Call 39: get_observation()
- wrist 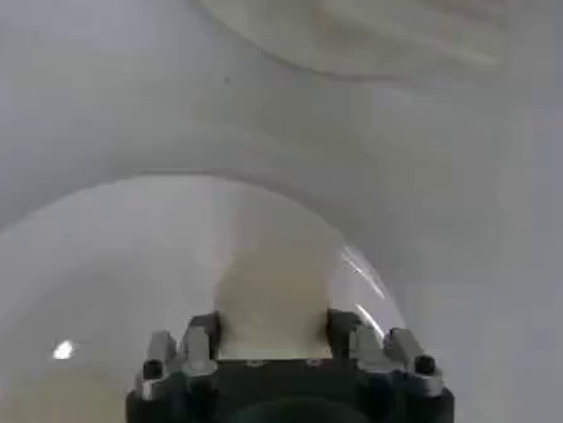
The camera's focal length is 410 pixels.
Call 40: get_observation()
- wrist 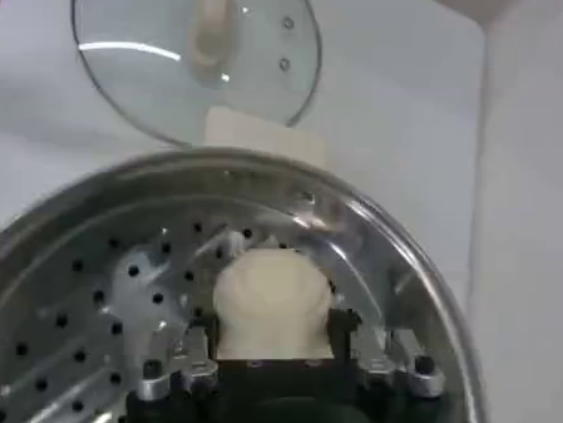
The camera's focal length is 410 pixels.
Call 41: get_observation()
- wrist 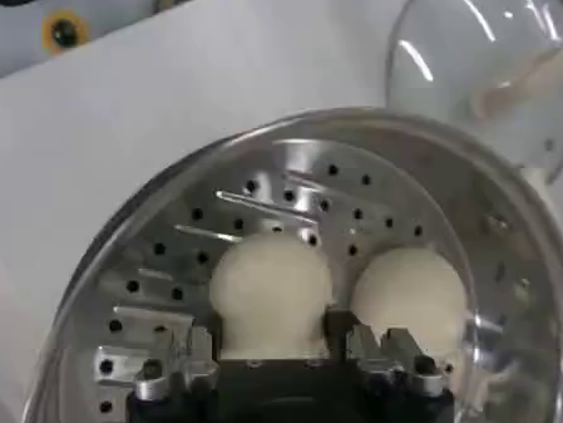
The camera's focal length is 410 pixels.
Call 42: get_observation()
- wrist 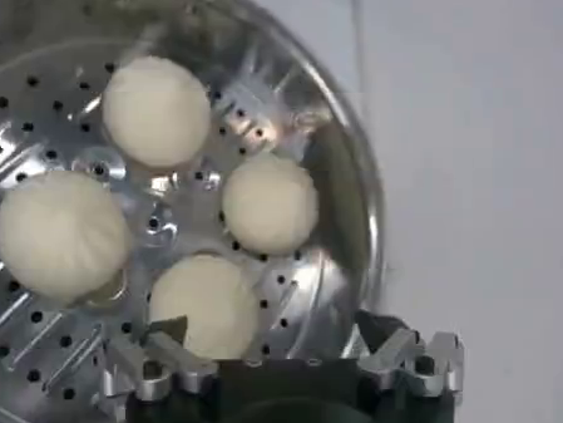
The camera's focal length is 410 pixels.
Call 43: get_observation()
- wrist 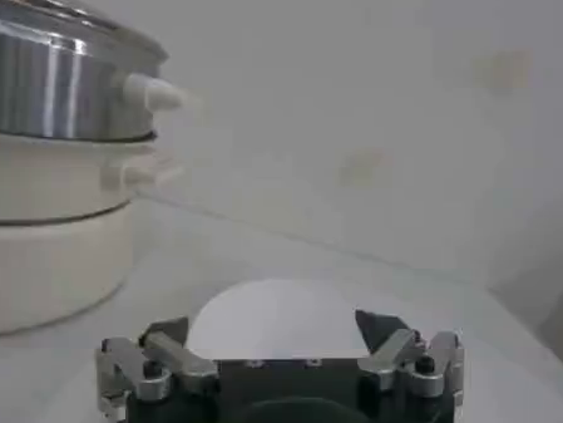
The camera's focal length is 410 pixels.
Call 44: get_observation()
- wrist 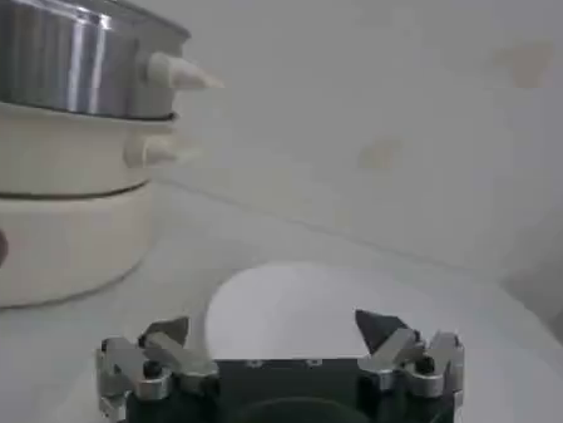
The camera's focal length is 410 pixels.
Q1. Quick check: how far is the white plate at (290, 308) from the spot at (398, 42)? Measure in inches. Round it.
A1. 17

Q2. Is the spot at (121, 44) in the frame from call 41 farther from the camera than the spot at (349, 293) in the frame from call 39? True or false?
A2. true

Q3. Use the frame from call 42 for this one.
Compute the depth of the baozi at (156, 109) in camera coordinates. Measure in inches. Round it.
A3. 10

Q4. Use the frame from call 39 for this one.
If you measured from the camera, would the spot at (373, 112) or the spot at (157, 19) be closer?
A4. spot at (157, 19)

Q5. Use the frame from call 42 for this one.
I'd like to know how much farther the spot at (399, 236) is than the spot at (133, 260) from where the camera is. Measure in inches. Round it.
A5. 10

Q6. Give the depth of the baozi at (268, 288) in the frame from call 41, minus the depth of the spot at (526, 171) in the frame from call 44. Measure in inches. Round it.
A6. -17

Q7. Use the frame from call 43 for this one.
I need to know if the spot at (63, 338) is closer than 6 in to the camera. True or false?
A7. false

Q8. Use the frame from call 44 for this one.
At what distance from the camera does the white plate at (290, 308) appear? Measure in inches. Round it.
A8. 15

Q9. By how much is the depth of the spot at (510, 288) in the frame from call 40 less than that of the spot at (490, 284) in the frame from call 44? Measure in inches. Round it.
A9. 6

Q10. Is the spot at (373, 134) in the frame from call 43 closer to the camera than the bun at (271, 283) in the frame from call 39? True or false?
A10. false

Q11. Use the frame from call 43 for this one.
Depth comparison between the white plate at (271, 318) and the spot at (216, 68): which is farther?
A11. spot at (216, 68)

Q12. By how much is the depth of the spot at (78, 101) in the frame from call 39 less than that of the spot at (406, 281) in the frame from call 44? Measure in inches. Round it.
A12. 13

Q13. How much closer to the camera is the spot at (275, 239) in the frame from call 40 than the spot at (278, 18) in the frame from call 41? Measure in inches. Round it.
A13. 4

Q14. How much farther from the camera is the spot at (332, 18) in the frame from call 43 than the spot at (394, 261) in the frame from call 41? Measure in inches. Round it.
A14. 13

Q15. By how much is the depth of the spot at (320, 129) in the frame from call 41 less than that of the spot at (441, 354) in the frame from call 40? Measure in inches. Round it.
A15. 2

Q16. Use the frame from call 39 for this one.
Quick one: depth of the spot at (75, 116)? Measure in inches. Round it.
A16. 9

